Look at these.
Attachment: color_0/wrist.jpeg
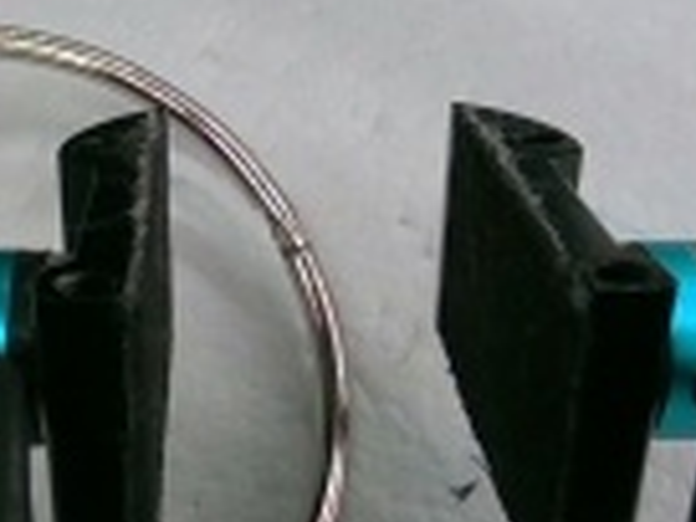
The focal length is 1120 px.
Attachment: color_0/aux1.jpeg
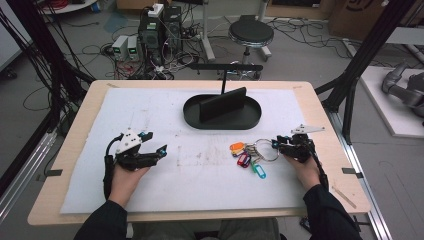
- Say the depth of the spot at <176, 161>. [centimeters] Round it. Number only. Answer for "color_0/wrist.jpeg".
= 14
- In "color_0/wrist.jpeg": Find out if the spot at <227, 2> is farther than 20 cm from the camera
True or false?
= false
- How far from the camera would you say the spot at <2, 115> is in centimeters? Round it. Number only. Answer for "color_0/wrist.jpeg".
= 15
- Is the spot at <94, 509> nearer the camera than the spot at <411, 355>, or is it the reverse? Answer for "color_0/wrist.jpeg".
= spot at <94, 509>
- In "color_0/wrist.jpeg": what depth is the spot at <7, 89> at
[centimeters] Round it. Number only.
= 15
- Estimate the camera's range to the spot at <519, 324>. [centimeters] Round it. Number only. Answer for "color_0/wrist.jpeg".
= 9
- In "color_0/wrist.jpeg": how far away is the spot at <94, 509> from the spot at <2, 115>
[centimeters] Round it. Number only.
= 8
